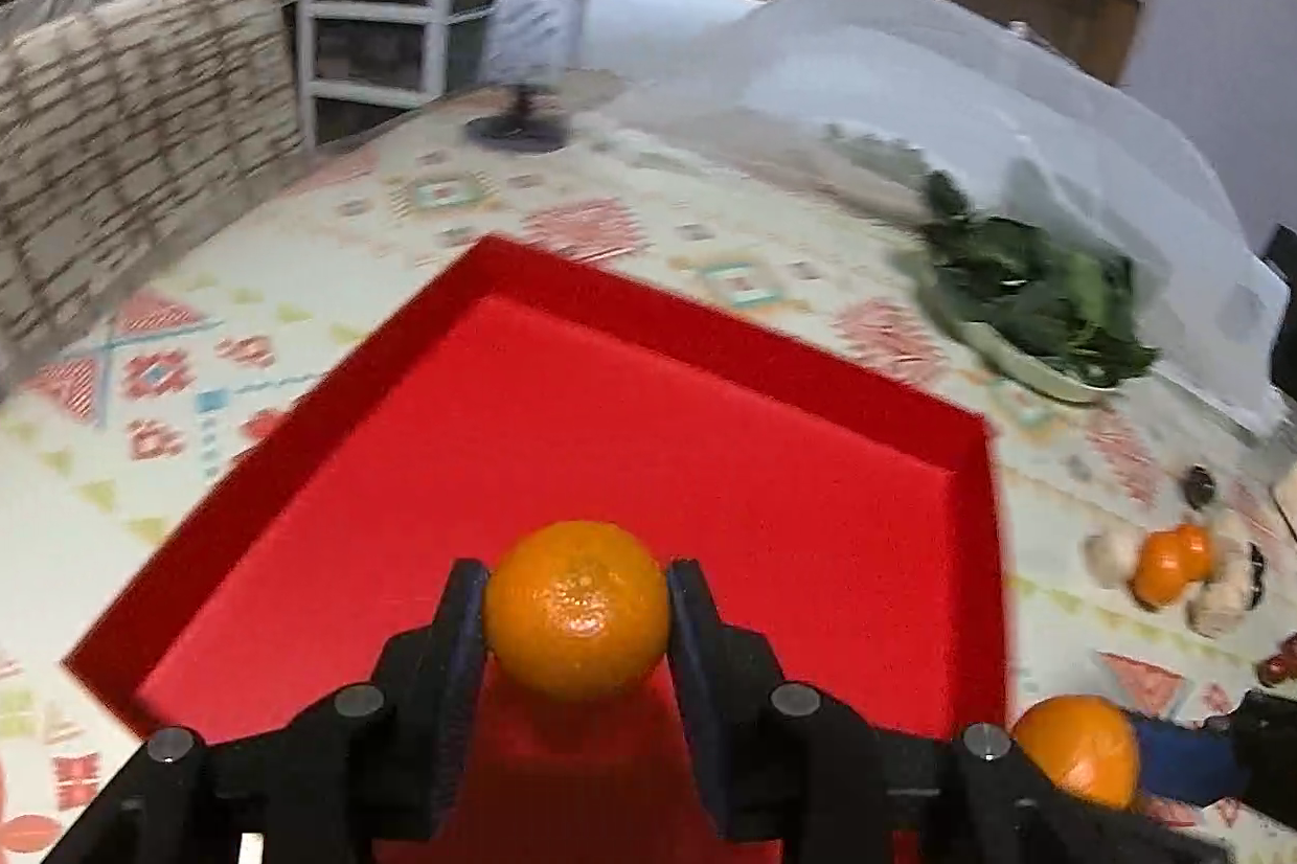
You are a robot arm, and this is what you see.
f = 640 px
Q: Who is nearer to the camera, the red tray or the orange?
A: the orange
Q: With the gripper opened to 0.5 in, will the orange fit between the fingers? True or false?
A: false
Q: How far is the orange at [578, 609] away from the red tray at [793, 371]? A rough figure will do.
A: 7 in
